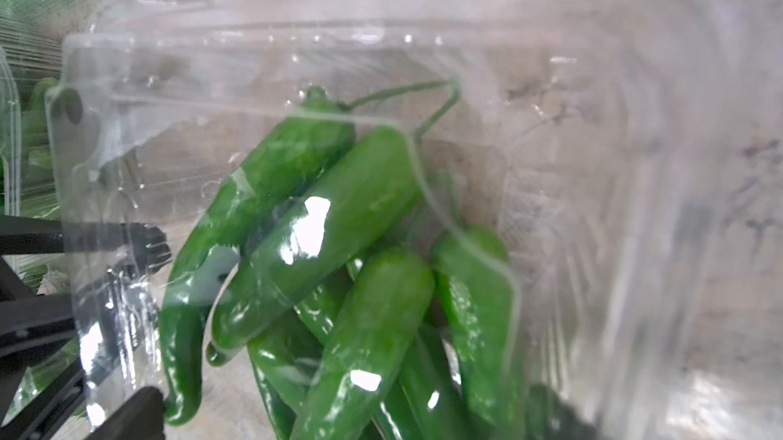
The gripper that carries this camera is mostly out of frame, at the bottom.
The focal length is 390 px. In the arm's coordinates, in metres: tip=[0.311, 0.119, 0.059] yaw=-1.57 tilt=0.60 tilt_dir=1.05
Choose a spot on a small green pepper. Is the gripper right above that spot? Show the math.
Small green pepper: pixel (353, 361)
Going straight down, the gripper lands at: (345, 416)
Gap right in the image ≈ 0.002 m
Gap up in the image ≈ 0.013 m
Image right, in the arm's axes = (cos(yaw), sin(yaw)) = (cos(-1.57), sin(-1.57)) = (0.001, -1.000)
Image up, in the arm's axes = (-sin(yaw), cos(yaw)) = (1.000, 0.001)
Move = gap right · image right + gap up · image up = 0.002 · (0.001, -1.000) + 0.013 · (1.000, 0.001) = (0.013, -0.002) m
New position = tip + move = (0.311, 0.119) + (0.013, -0.002) = (0.324, 0.117) m
Length of the move = √(0.013² + (-0.002)²) = 0.013 m
Lined up (within 0.02 m)? 0.013 < 0.02, so yes
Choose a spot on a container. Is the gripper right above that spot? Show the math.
Container: pixel (572, 155)
Going straight down, the gripper lands at: (345, 416)
Gap right in the image ≈ 0.043 m
Gap up in the image ≈ 0.058 m
Image right, in the arm's axes = (cos(yaw), sin(yaw)) = (cos(-1.57), sin(-1.57)) = (0.001, -1.000)
Image up, in the arm's axes = (-sin(yaw), cos(yaw)) = (1.000, 0.001)
Move = gap right · image right + gap up · image up = 0.043 · (0.001, -1.000) + 0.058 · (1.000, 0.001) = (0.058, -0.043) m
New position = tip + move = (0.311, 0.119) + (0.058, -0.043) = (0.369, 0.076) m
Length of the move = √(0.058² + (-0.043)²) = 0.072 m
Lined up (within 0.02 m)? 0.072 ≥ 0.02, so no
